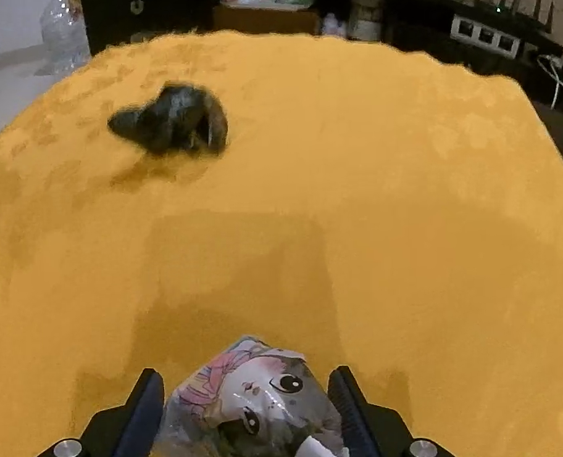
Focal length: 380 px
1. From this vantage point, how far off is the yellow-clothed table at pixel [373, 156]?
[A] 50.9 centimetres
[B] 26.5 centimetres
[B] 26.5 centimetres
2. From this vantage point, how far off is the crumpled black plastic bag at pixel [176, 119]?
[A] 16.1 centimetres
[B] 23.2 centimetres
[B] 23.2 centimetres
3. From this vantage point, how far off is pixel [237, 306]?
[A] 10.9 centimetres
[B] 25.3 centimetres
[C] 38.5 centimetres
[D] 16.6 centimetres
[D] 16.6 centimetres
